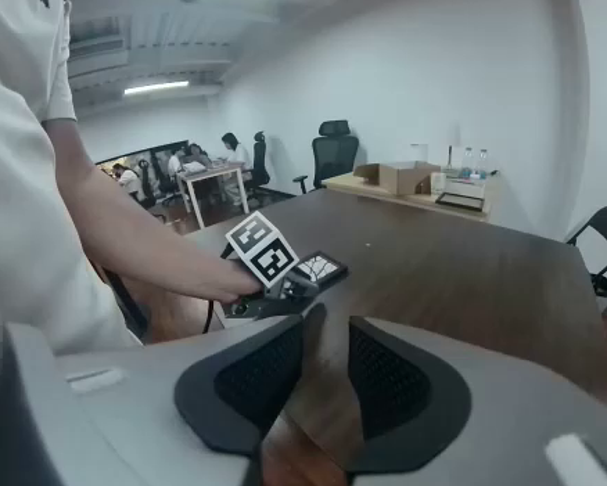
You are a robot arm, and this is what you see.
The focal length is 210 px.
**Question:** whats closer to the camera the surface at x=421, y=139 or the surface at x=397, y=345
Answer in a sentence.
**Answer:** The surface at x=421, y=139 and the surface at x=397, y=345 differ in depth, and the closer of them is the surface at x=397, y=345.

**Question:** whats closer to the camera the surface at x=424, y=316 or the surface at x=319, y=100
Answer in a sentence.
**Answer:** The surface at x=424, y=316 and the surface at x=319, y=100 differ in depth, and the closer of them is the surface at x=424, y=316.

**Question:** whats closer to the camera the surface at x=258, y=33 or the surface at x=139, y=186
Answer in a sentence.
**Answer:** The surface at x=258, y=33 and the surface at x=139, y=186 differ in depth, and the closer of them is the surface at x=258, y=33.

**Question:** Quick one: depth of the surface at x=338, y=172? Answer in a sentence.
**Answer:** From the look of it, the surface at x=338, y=172 is 1.78 m from the camera.

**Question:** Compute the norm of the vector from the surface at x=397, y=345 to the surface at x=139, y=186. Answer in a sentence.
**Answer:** From the surface at x=397, y=345 to the surface at x=139, y=186 it is 4.38 m.

